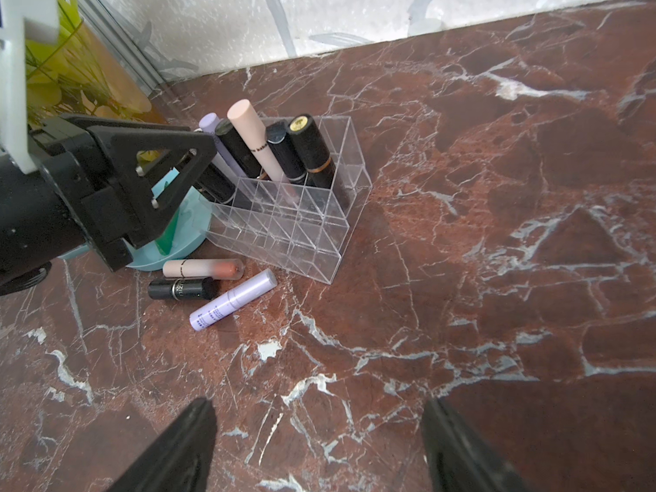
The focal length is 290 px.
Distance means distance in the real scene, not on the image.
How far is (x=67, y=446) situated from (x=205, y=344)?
156 millimetres

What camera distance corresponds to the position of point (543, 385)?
16.4 centimetres

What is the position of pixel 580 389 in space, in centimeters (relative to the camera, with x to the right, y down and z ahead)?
(13.1, 6.9, 15.9)

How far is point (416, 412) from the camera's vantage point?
17.9cm

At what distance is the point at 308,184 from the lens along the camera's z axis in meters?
0.224

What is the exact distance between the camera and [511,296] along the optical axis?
0.623 ft

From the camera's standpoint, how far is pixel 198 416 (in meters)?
0.083

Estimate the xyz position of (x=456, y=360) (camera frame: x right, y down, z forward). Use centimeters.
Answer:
(7.8, 6.5, 18.4)

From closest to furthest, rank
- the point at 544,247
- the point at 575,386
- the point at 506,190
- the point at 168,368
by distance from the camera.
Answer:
the point at 575,386 < the point at 544,247 < the point at 506,190 < the point at 168,368

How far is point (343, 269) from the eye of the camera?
24.2cm

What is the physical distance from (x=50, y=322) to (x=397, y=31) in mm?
575

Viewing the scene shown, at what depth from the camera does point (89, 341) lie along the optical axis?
31.6 centimetres

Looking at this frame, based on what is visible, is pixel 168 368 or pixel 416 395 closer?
pixel 416 395

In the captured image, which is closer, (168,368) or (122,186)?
(122,186)

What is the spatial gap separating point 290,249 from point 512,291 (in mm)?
170

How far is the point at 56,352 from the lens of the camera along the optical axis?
0.328 m

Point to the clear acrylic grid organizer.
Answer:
(301, 249)

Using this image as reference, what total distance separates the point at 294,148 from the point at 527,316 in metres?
0.178
